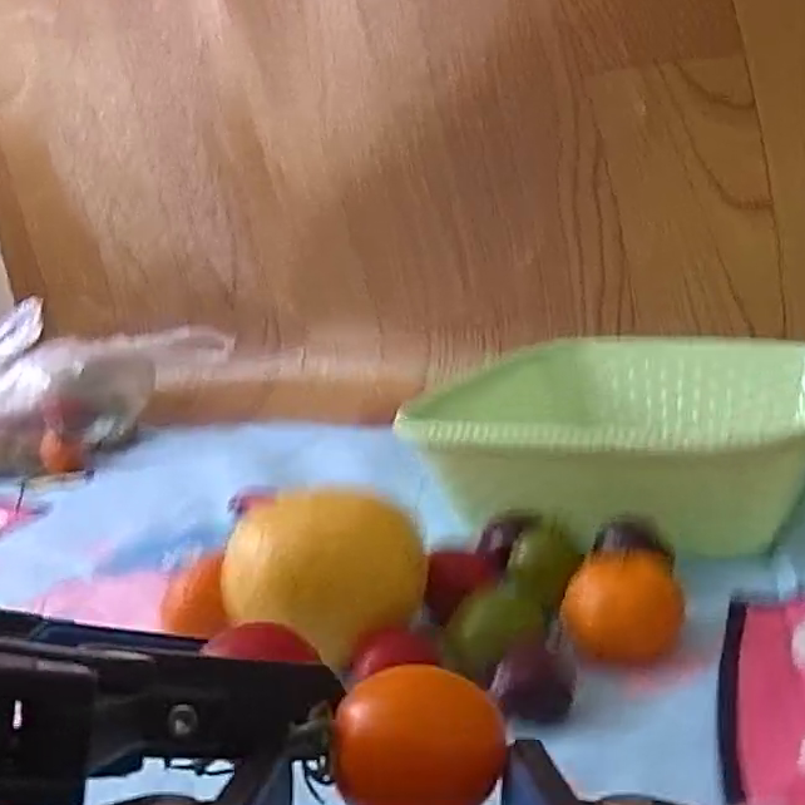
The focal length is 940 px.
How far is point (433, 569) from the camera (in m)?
0.303
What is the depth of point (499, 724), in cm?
13.2
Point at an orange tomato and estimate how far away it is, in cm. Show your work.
Pixel: (418, 746)
Edge pixels: (330, 748), (507, 748)
Apparent size = 507 - 330 = 177 px
Physical size ~ 2.5 cm
Depth = focal length * physical size / apparent size = 940 * 2.5 / 177 = 13.3 cm
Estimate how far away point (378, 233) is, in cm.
56.7
